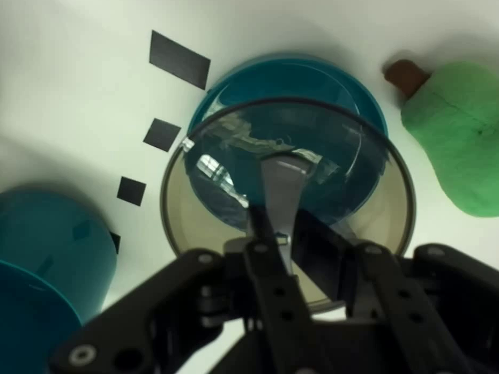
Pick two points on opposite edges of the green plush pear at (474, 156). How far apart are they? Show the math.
Actual size ≈ 7.8 cm
Edges: (474, 63), (474, 215)
Apparent size = 215 − 63 = 152 px
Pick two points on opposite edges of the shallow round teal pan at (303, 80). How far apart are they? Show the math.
Actual size ≈ 8.6 cm
Edges: (206, 92), (370, 93)
Apparent size = √((370 − 206)² + (93 − 92)²) = 164 px
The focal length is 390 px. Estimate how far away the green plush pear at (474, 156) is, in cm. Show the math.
Depth = focal length × actual size ÷ apparent size = 390 × 7.8 ÷ 152 = 20.0 cm
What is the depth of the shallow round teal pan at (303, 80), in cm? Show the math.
Depth = focal length × actual size ÷ apparent size = 390 × 8.6 ÷ 164 = 20.5 cm
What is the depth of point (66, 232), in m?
0.257
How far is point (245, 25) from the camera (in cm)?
21.5
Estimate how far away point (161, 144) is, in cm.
25.8
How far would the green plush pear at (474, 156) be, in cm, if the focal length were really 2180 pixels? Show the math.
Depth = focal length × actual size ÷ apparent size = 2180 × 7.8 ÷ 152 = 111.9 cm
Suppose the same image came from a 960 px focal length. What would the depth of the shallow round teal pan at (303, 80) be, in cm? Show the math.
Depth = focal length × actual size ÷ apparent size = 960 × 8.6 ÷ 164 = 50.3 cm
